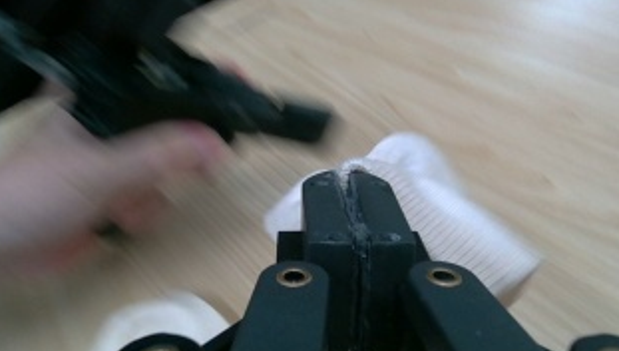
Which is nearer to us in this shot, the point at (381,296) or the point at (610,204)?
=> Going with the point at (381,296).
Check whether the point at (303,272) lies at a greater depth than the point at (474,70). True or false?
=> false
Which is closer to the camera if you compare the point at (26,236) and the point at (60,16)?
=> The point at (60,16), I think.
